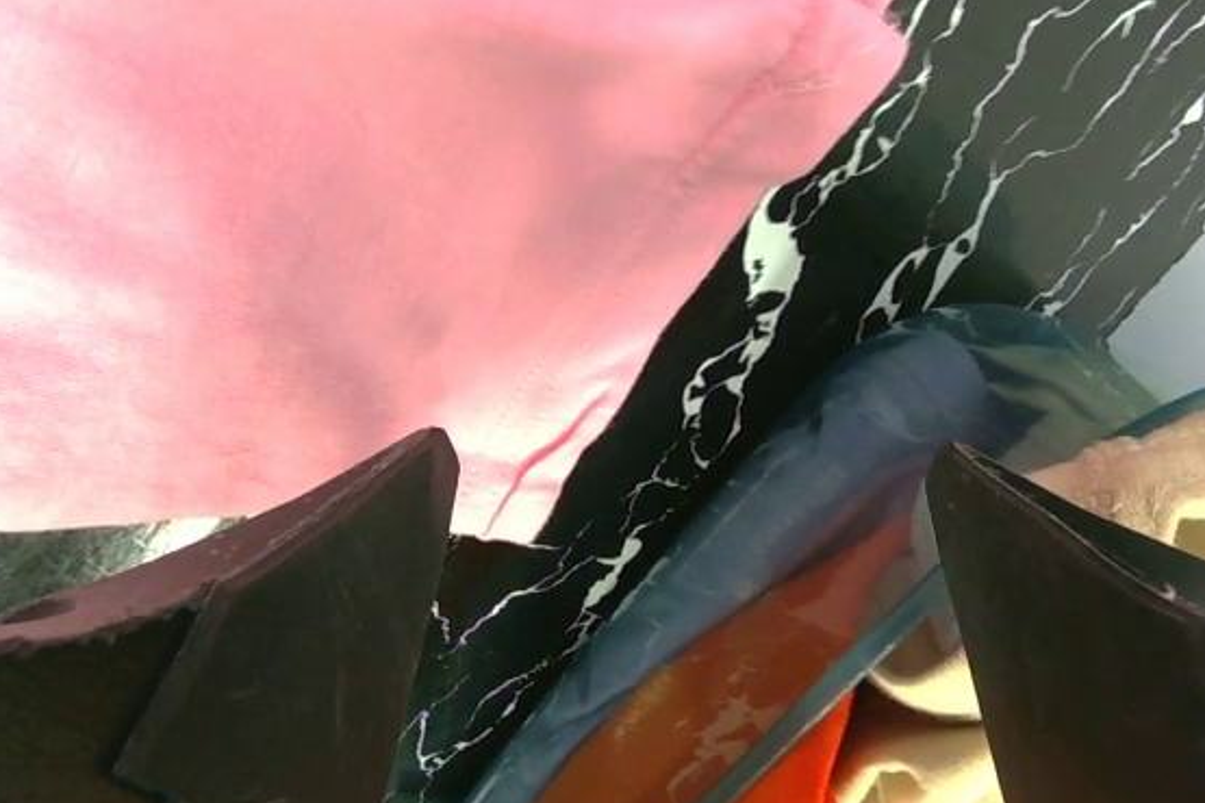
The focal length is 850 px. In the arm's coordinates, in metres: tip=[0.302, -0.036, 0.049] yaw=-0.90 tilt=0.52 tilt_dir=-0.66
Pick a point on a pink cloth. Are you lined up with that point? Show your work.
Pink cloth: at (387, 120)
Spot straight below the gripper: (589, 329)
Offset right in the image ≈ -0.028 m
Offset up in the image ≈ 0.055 m
Image right, in the arm's axes = (cos(yaw), sin(yaw)) = (cos(-0.90), sin(-0.90)) = (0.622, -0.783)
Image up, in the arm's axes = (-sin(yaw), cos(yaw)) = (0.783, 0.622)
Move = offset right · image right + offset up · image up = -0.028 · (0.622, -0.783) + 0.055 · (0.783, 0.622) = (0.026, 0.056) m
New position = tip + move = (0.302, -0.036) + (0.026, 0.056) = (0.328, 0.020) m
Distance to move = √(0.026² + 0.056²) = 0.062 m
Lined up (within 0.02 m)? 0.062 ≥ 0.02, so no
